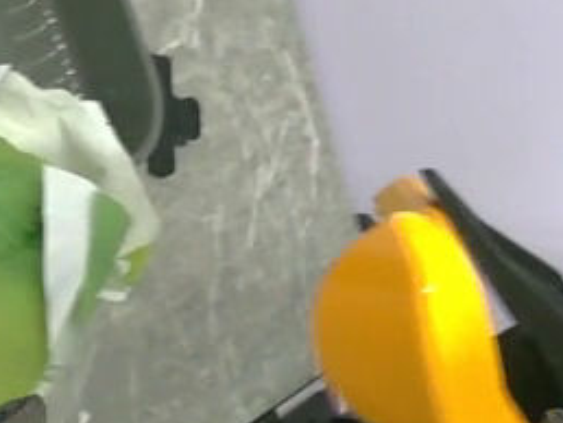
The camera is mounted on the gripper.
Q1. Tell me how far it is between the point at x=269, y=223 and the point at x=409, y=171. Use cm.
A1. The point at x=409, y=171 lies at a distance from the point at x=269, y=223 of about 20.0 cm.

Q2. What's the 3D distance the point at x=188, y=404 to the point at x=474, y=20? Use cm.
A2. From the point at x=188, y=404 to the point at x=474, y=20 it is 46.9 cm.

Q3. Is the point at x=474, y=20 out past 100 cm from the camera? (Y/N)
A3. N

